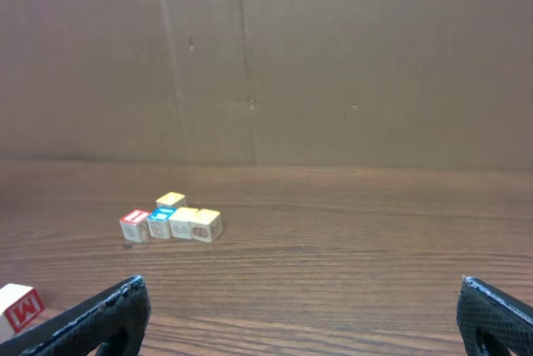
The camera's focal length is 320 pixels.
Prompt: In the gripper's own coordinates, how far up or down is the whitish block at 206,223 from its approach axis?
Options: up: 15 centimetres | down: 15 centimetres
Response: down: 15 centimetres

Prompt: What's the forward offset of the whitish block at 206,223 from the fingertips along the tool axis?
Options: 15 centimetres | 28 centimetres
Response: 28 centimetres

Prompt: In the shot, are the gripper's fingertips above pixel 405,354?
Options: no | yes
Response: yes

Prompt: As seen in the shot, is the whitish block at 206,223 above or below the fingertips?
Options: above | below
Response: above

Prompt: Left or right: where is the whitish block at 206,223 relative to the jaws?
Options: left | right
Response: left

